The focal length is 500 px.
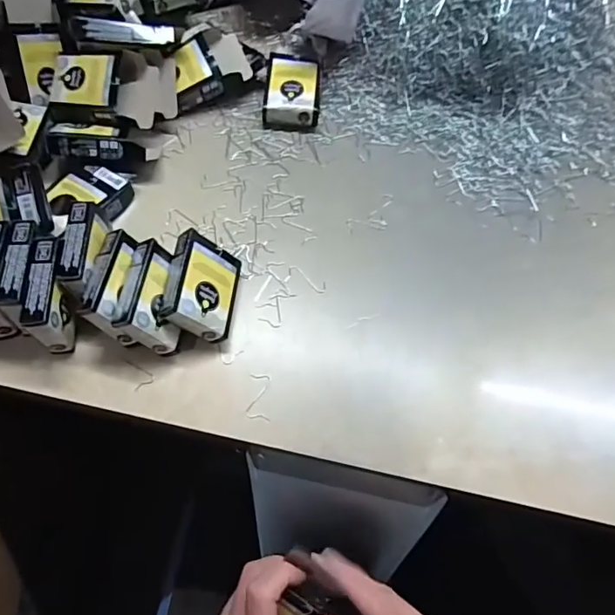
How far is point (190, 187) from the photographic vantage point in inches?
18.30

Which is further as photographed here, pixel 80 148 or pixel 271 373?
pixel 80 148

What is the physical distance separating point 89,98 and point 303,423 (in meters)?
0.348

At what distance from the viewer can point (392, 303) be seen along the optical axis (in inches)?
16.94

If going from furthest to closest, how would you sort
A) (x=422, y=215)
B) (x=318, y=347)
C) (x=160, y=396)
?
1. (x=422, y=215)
2. (x=318, y=347)
3. (x=160, y=396)

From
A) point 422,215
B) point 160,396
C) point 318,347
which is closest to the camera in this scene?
point 160,396

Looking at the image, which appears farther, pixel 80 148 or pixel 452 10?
pixel 452 10

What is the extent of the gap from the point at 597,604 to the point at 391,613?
0.711 metres

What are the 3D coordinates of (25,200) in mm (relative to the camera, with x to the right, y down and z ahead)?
(-227, -85, 376)

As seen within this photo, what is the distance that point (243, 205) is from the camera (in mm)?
462

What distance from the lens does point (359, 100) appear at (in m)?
0.537

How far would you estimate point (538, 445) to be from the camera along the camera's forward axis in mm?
389

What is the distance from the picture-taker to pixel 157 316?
0.357 meters

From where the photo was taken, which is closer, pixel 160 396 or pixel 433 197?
pixel 160 396

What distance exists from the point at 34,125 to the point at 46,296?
188 mm

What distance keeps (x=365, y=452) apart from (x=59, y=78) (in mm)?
427

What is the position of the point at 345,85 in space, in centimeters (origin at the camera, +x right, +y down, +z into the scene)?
(3.4, -22.8, 54.3)

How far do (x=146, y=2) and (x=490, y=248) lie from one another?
1.403 ft

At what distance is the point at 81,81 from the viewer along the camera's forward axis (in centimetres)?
44.5

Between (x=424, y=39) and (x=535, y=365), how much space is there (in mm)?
328

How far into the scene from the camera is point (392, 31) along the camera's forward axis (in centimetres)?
52.6

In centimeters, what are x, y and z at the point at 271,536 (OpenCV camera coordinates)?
(-3.0, 18.3, 38.1)

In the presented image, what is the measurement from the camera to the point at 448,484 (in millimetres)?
365
